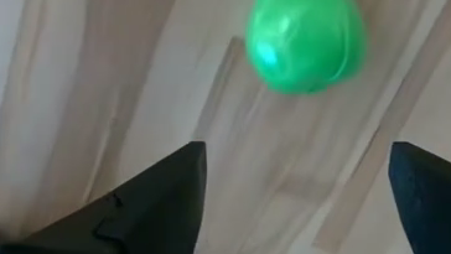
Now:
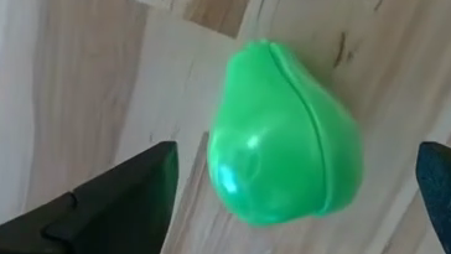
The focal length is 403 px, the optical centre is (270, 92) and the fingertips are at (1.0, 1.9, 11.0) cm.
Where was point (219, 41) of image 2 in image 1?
out of view
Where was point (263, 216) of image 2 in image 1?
[294, 76]
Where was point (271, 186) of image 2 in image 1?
[305, 49]
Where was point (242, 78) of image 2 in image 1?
out of view
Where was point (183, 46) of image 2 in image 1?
out of view
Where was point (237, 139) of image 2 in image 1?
[273, 19]
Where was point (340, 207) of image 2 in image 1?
[350, 74]
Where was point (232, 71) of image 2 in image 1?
out of view
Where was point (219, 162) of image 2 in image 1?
[259, 40]
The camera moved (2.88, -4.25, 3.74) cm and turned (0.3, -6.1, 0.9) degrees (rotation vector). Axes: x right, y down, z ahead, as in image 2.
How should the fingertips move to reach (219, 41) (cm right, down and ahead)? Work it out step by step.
In image 1: out of view, so can't triangulate
Depth by eye ≈ 14.9 cm
Right of the camera = (x - centre x) · depth / focal length = (219 - 270) · 14.9 / 403 = -1.9 cm
Down from the camera = (y - centre y) · depth / focal length = (41 - 92) · 14.9 / 403 = -1.9 cm
From the fingertips = (right, down, depth) - fingertips = (-1.9, -1.9, 14.9) - (1.0, 1.9, 11.0) = (-2.9, -3.8, 3.9) cm
Is that point where the fingertips would close? no
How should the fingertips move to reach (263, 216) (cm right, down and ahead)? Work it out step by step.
In image 1: (294, 76)
Lens distortion: small
With the camera's turn undone = (294, 76) rotated by (-0.3, 6.1, -0.9) degrees = (337, 77)
Parallax in y = 77 - 216 = -139 px
Pixels from centre = 77 - 92 = -15 px
Depth = (focal length · move down - pixels from centre · move ahead) / parallax = (403 · (-4.25) - (-15) · 3.74) / (-139) = (-1712.75 - (-56.1)) / (-139) = -1656.65 / (-139) = 11.9 cm
Right of the camera = (x - centre x) · depth / focal length = (263 - 270) · 11.9 / 403 = -0.2 cm
Down from the camera = (y - centre y) · depth / focal length = (216 - 92) · 11.9 / 403 = 3.7 cm
From the fingertips = (right, down, depth) - fingertips = (-0.2, 3.7, 11.9) - (1.0, 1.9, 11.0) = (-1.2, 1.8, 0.9) cm
Is that point where the fingertips would close? no
